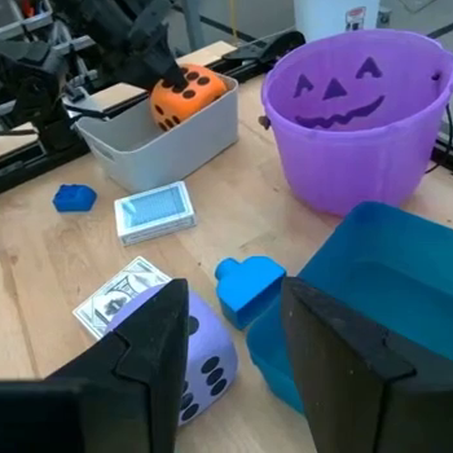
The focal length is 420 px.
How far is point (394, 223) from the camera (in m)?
0.372
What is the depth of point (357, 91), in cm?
49.0
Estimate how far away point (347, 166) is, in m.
0.374
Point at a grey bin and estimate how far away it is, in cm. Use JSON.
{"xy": [148, 157], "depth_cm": 49.6}
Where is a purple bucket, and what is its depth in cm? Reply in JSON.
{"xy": [359, 89], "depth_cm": 48.9}
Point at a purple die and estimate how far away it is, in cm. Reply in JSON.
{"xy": [211, 350], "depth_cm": 29.7}
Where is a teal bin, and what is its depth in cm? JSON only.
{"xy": [413, 272], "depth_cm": 38.3}
